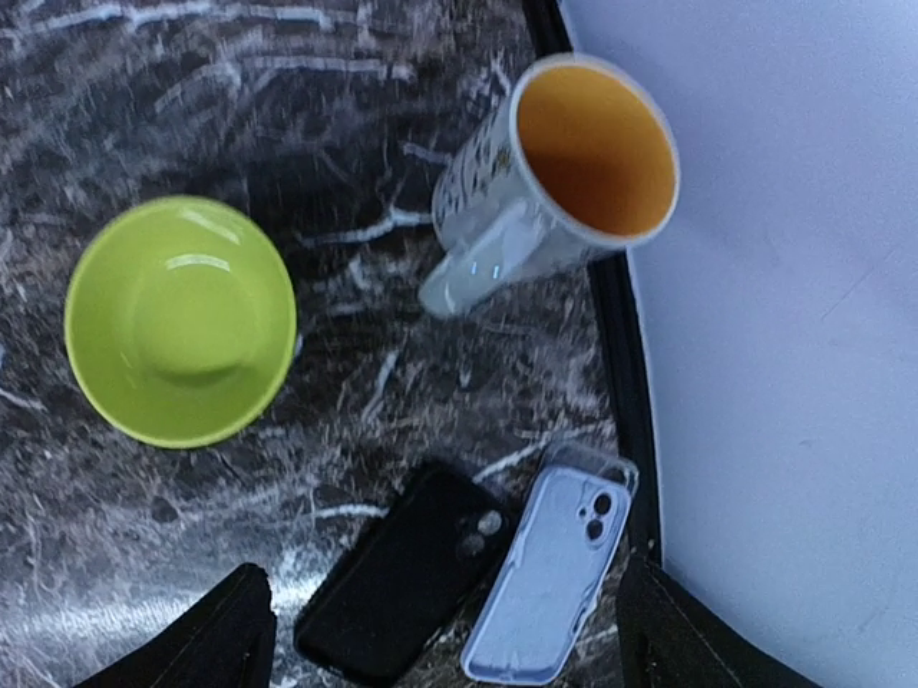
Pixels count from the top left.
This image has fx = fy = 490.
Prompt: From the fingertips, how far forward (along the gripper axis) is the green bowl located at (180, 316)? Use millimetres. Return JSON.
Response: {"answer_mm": 154}

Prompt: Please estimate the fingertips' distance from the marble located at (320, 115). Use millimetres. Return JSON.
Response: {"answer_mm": 271}

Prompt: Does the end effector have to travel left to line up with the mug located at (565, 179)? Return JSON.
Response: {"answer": false}

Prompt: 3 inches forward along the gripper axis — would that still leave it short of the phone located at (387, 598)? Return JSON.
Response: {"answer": true}

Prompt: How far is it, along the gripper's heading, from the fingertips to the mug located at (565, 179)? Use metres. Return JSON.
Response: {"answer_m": 0.233}

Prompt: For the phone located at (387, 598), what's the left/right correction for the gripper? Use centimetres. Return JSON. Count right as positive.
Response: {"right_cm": -3.6}

